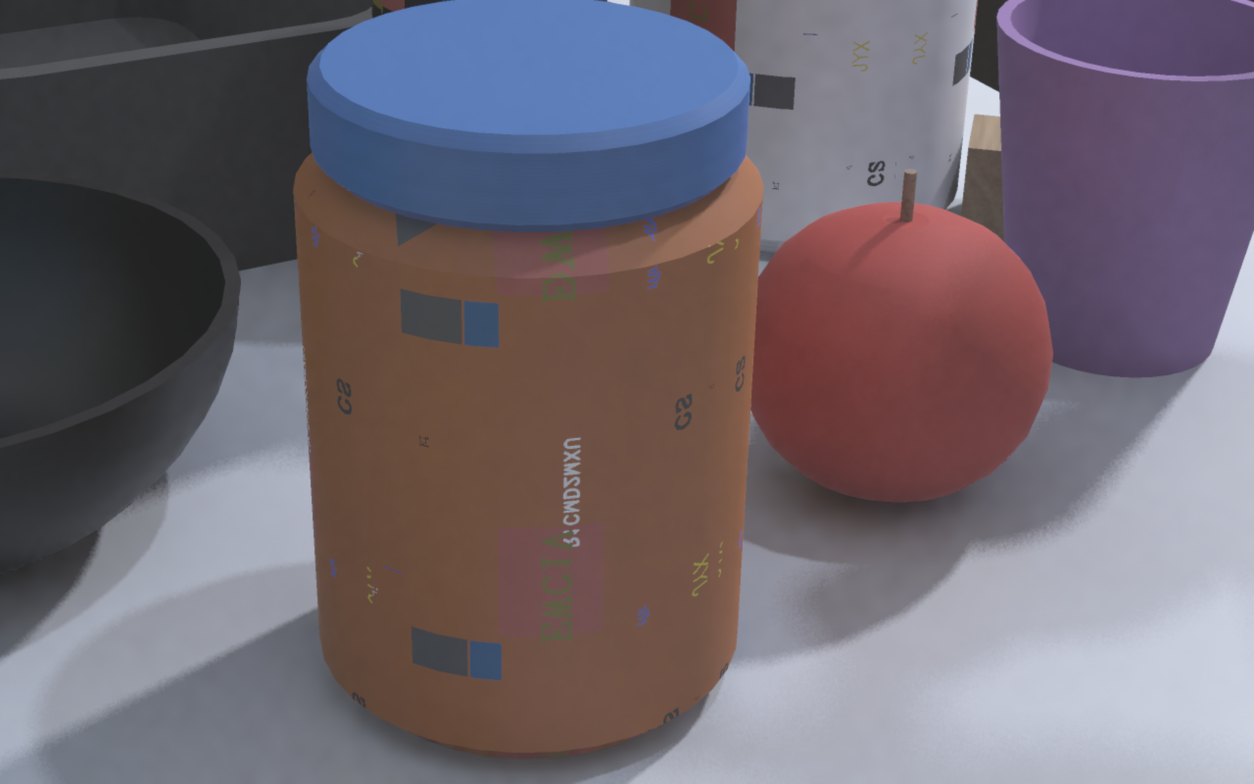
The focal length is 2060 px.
A straight line from the jar near (528, 367) to the cup near (1129, 171) would be 19.0 cm long.
The cup near (1129, 171) and the jar near (528, 367) differ in depth, and the closer of them is the jar.
The z-distance from the camera to point (1188, 205) is 44.4 cm.
The depth at point (537, 385) is 30.4 cm.
